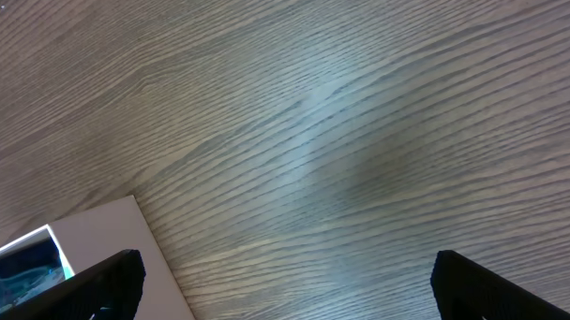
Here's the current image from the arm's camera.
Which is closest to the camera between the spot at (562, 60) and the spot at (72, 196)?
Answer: spot at (562, 60)
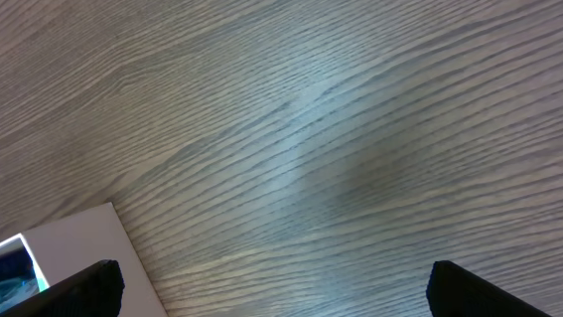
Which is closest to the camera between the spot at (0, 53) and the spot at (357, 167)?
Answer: spot at (357, 167)
